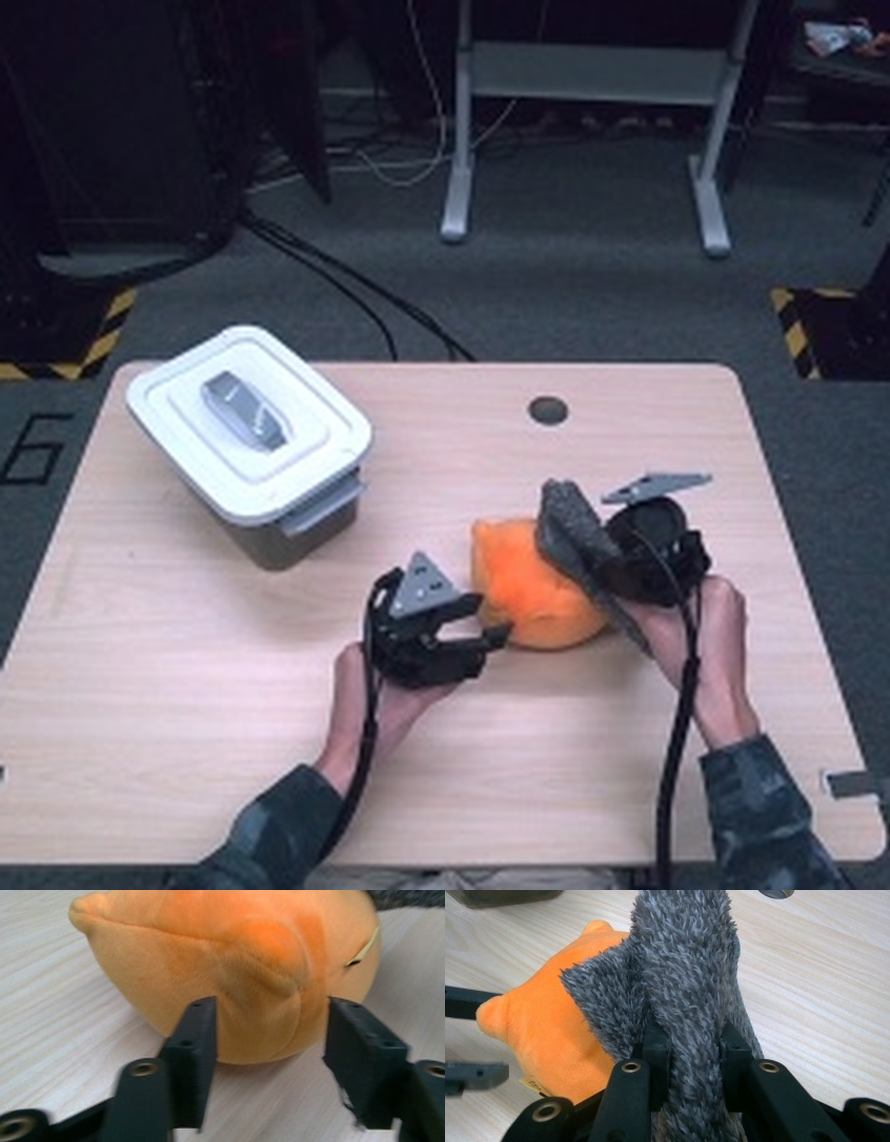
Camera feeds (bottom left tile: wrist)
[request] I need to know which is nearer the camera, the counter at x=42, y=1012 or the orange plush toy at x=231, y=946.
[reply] The orange plush toy.
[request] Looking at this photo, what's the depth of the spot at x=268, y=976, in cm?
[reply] Approximately 10.7 cm.
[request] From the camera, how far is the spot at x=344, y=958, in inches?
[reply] Approximately 4.5 in.
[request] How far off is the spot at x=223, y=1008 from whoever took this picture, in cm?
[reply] Approximately 10.6 cm.
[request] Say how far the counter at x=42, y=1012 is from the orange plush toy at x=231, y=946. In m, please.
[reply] Approximately 0.133 m.
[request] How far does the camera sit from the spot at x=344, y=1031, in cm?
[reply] Approximately 8.6 cm.
